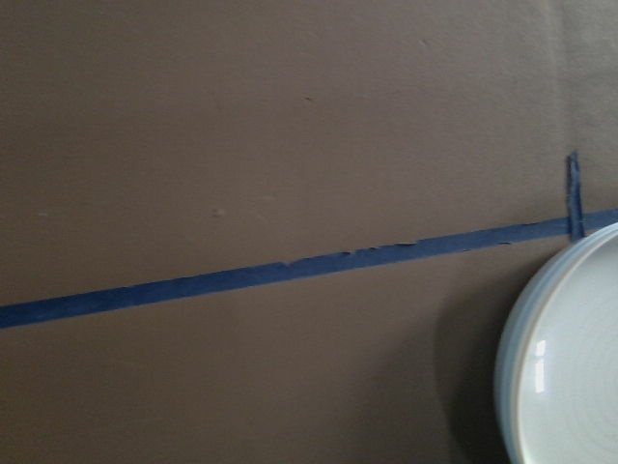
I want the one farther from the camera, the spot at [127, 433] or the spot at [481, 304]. The spot at [481, 304].
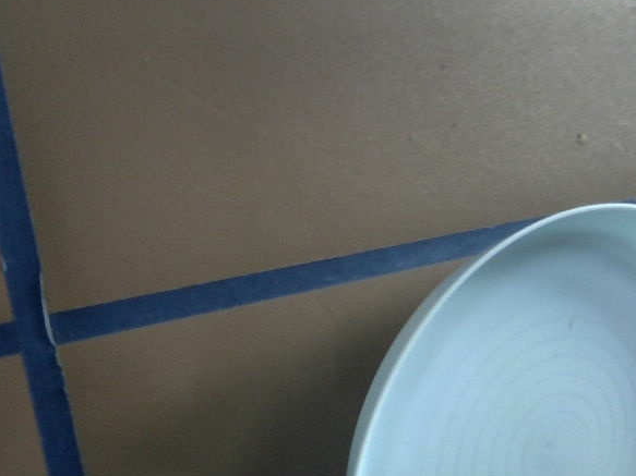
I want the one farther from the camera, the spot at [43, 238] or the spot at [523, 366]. The spot at [523, 366].
